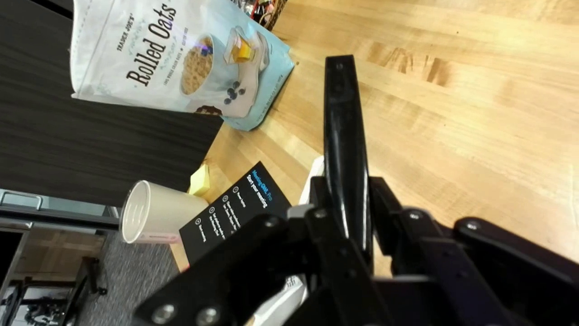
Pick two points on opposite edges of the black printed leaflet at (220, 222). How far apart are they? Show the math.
Actual span ≈ 17.6 cm
Opposite edges: (184, 248), (276, 184)
Apparent span = √((276 − 184)² + (248 − 184)²) = 112 px
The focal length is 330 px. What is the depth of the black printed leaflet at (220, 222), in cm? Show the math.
Depth = focal length × actual span ÷ apparent span = 330 × 17.6 ÷ 112 = 51.9 cm
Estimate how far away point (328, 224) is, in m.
0.12
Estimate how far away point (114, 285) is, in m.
3.58
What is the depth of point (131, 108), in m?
0.76
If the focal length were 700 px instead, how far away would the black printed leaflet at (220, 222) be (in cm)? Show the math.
Depth = focal length × actual span ÷ apparent span = 700 × 17.6 ÷ 112 = 110.0 cm
